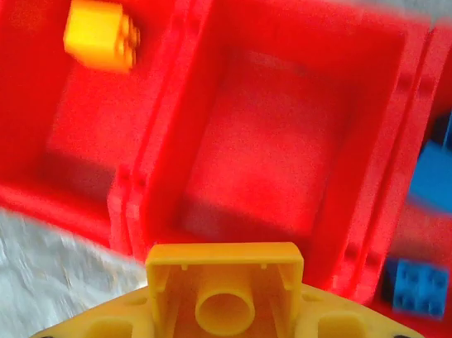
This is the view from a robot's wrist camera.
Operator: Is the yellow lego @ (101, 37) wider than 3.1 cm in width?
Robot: yep
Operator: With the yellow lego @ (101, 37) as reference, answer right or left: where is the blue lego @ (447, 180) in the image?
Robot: right
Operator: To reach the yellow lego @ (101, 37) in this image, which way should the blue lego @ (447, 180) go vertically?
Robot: up
